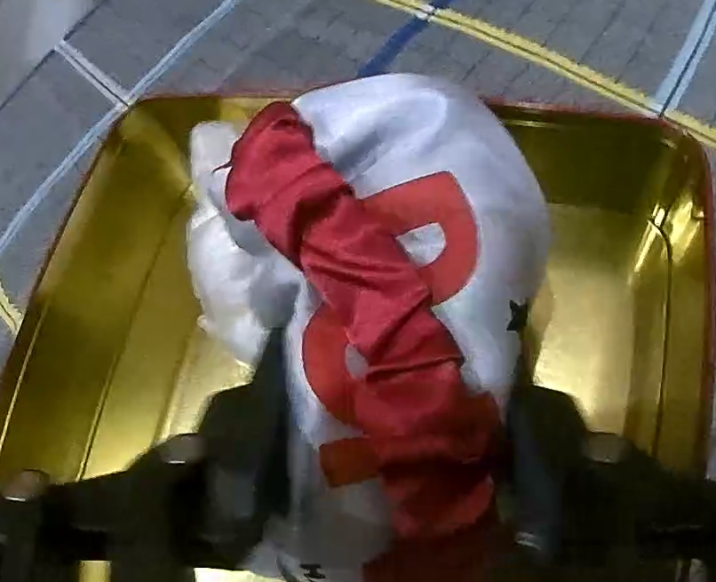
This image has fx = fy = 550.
Compared to the spot at pixel [255, 478], how much farther from the lens is the spot at pixel [137, 351]? Measure in m. Number only.
Answer:
0.099
Would the spot at pixel [256, 446] be farther from the viewpoint than the spot at pixel [328, 115]?
Answer:
No.
how far is the spot at pixel [137, 351] from the cloth at [354, 253] in real life
Measure in m. Number only.
Answer:
0.116
the depth at the cloth at [354, 253]? Measure in m. Number only.
Answer:
0.095
Depth to the spot at pixel [267, 455], please. Measure in m. Number only.
Answer:
0.086
Work out how far the spot at pixel [88, 287] is from the spot at pixel [159, 410]. Measure in m. Number only.
Answer:
0.046
please estimate depth for the spot at pixel [159, 410]
Measure in m. Number only.
Answer:
0.173
